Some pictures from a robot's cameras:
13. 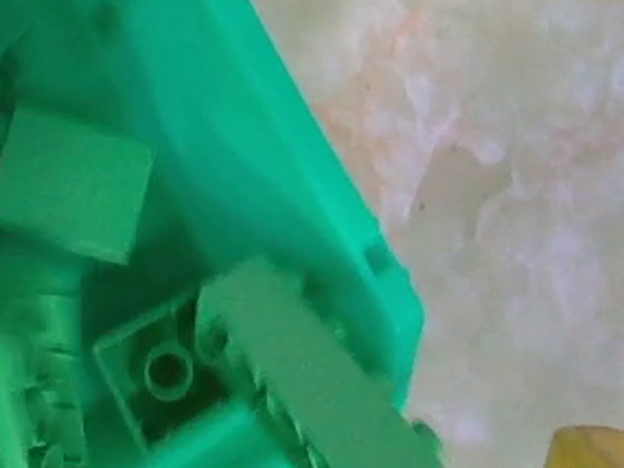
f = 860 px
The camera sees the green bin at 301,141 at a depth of 19.4 cm.
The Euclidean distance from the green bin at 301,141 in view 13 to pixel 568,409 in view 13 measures 16.6 cm.
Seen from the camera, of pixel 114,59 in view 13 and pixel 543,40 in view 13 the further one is pixel 543,40 in view 13.
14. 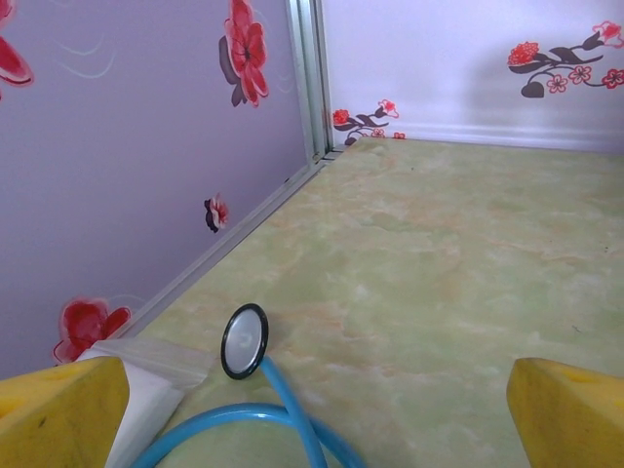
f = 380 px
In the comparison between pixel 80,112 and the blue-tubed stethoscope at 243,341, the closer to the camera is the blue-tubed stethoscope at 243,341.
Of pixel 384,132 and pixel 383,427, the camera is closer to pixel 383,427.
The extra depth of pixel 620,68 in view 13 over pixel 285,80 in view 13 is 14.8 cm.
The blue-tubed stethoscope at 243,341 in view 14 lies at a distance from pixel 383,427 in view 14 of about 9.4 cm.
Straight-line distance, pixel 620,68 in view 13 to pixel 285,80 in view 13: 19.5 cm.
